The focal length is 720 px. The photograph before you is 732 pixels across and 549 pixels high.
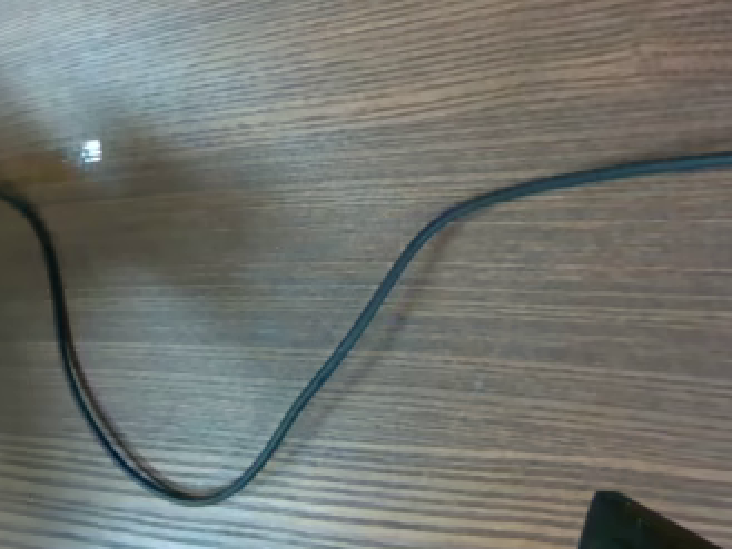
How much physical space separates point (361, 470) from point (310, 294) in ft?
0.227

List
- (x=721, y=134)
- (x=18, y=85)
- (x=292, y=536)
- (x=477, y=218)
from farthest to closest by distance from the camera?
(x=18, y=85), (x=292, y=536), (x=477, y=218), (x=721, y=134)

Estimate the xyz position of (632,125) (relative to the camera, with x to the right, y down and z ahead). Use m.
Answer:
(0.083, -0.047, 0.245)

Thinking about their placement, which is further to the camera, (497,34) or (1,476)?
(1,476)

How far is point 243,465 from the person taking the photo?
29.4cm

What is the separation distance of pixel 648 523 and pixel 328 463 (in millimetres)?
204

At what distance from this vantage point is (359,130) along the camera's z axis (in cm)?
27.2

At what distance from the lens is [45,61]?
31.4 cm

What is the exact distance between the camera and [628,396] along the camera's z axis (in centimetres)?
25.0

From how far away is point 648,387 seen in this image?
0.249 m

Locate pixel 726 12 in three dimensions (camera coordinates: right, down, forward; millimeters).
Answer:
(106, -79, 236)

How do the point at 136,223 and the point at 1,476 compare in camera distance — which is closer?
the point at 136,223

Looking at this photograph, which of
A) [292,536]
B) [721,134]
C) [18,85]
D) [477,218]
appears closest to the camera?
[721,134]

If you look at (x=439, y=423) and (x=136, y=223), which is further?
(x=136, y=223)

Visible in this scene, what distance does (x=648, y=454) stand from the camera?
249 millimetres

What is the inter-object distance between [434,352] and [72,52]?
0.682 ft

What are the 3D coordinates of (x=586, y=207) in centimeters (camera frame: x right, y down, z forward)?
(7.0, -2.2, 25.1)

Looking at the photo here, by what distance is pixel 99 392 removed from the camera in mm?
314

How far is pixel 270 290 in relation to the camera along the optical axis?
28.6cm

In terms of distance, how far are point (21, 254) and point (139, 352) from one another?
8.1 centimetres

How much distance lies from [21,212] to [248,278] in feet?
0.410

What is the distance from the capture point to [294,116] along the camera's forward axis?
0.279 metres

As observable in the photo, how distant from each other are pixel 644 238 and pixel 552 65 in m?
0.063
